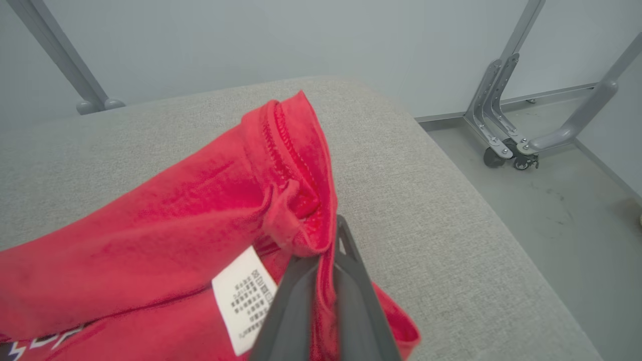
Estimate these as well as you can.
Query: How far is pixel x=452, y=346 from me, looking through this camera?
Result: It's 13.9 cm away.
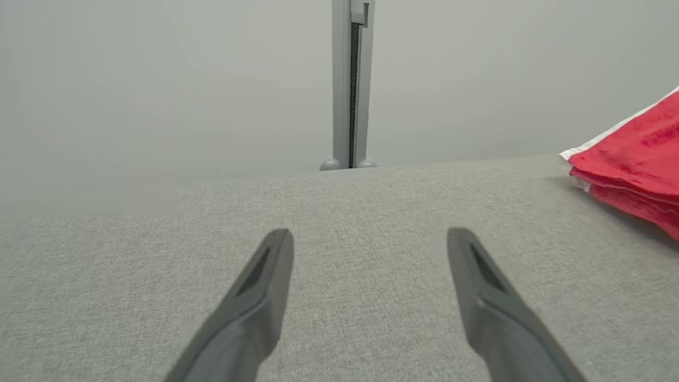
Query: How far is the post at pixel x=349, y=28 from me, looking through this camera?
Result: It's 66.3 cm away.
